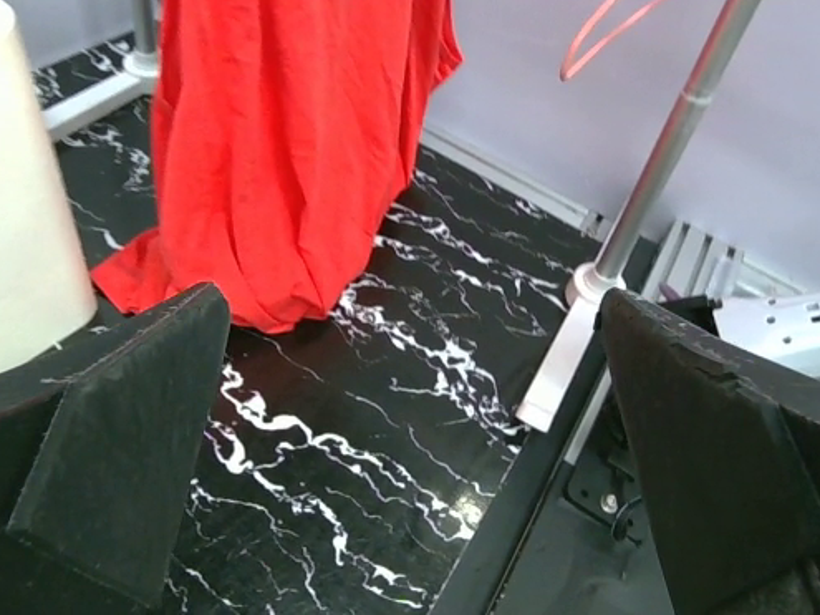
Depth of the red cloth at (310,47) from the viewer in cm? Digits only.
50.6
Is the red cloth at (310,47) found on the right side of the jaws from the camera's view? (Y/N)
N
